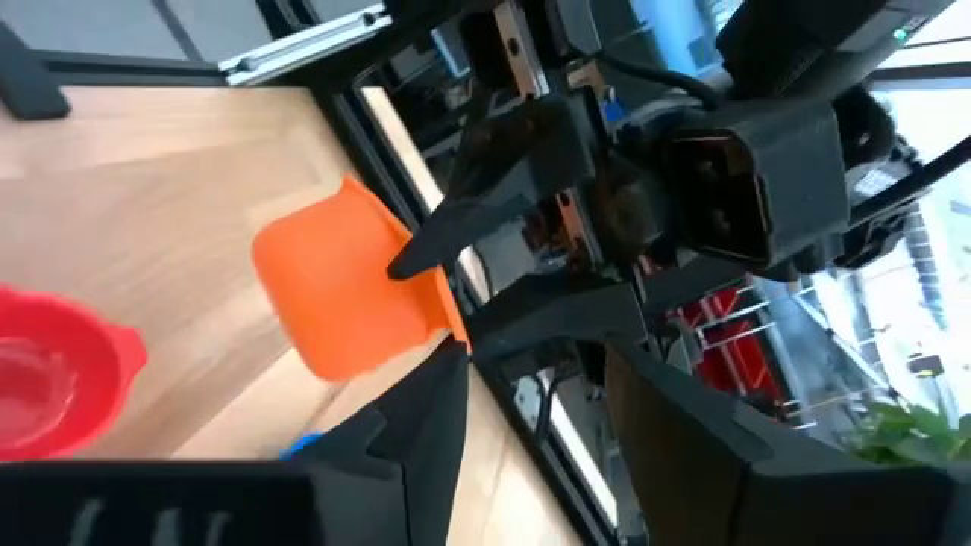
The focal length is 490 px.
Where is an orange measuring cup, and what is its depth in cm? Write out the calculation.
Pixel: (342, 296)
Edges: (307, 206), (395, 355)
Size in pixels = sqrt((395 - 307)**2 + (355 - 206)**2) = 173 px
Real size ~ 5.6 cm
Depth = focal length * real size / size in pixels = 490 * 5.6 / 173 = 15.9 cm
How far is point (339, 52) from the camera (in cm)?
43.3
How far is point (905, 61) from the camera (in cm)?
202.0
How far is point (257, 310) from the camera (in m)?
0.297
